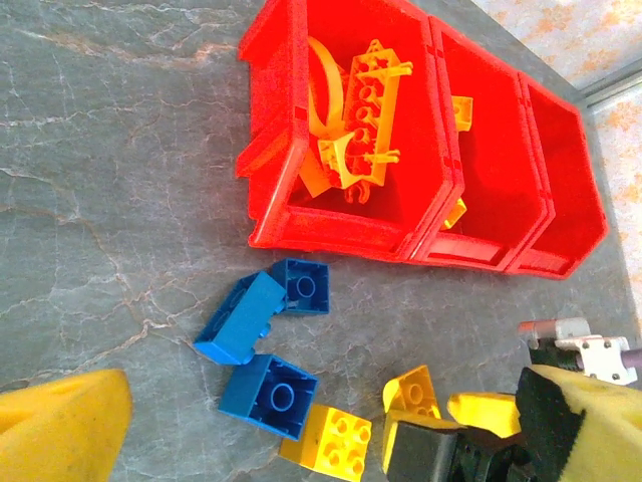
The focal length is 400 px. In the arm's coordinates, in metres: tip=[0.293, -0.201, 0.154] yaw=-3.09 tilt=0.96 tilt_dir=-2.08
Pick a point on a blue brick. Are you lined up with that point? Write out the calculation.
Blue brick: pixel (268, 394)
Spot straight below the gripper: (159, 378)
Error right in the image ≈ 0.042 m
Error up in the image ≈ -0.007 m
Image right, in the arm's axes = (cos(yaw), sin(yaw)) = (cos(-3.09), sin(-3.09)) = (-0.999, -0.052)
Image up, in the arm's axes = (-sin(yaw), cos(yaw)) = (0.052, -0.999)
Move = error right × image right + error up × image up = 0.042 × (-0.999, -0.052) + (-0.007) × (0.052, -0.999) = (-0.042, 0.005) m
Goal = tip + move = (0.293, -0.201) + (-0.042, 0.005) = (0.251, -0.196) m
Distance to move = √((-0.042)² + 0.005²) = 0.042 m
Lined up (within 0.02 m)? 0.042 ≥ 0.02, so no
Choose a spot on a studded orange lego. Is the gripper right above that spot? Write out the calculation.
Studded orange lego: pixel (331, 449)
Spot straight below the gripper: (159, 378)
Error right in the image ≈ 0.080 m
Error up in the image ≈ -0.036 m
Image right, in the arm's axes = (cos(yaw), sin(yaw)) = (cos(-3.09), sin(-3.09)) = (-0.999, -0.052)
Image up, in the arm's axes = (-sin(yaw), cos(yaw)) = (0.052, -0.999)
Move = error right × image right + error up × image up = 0.080 × (-0.999, -0.052) + (-0.036) × (0.052, -0.999) = (-0.082, 0.032) m
Goal = tip + move = (0.293, -0.201) + (-0.082, 0.032) = (0.211, -0.169) m
Distance to move = √((-0.082)² + 0.032²) = 0.088 m
Lined up (within 0.02 m)? 0.088 ≥ 0.02, so no
